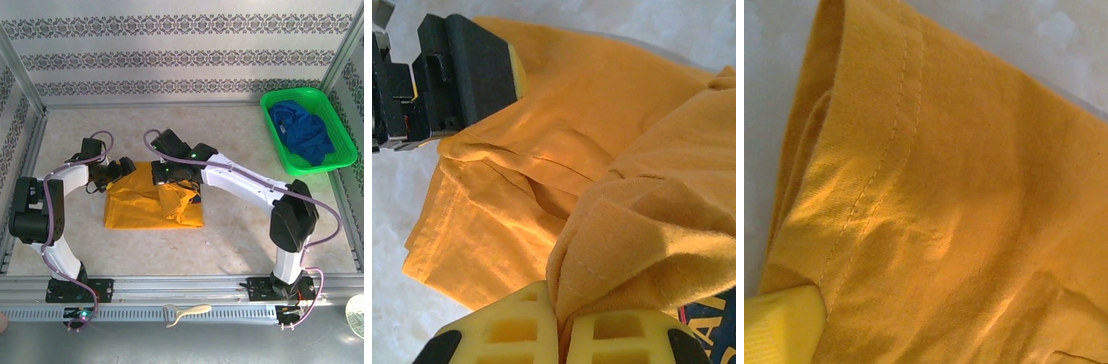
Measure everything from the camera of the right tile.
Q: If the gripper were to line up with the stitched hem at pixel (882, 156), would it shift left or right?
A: I'd say left.
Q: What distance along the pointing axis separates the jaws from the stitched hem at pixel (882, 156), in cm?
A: 1.3 centimetres from the fingertips.
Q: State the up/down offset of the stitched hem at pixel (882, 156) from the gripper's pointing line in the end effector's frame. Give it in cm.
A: You need 4.2 centimetres up.
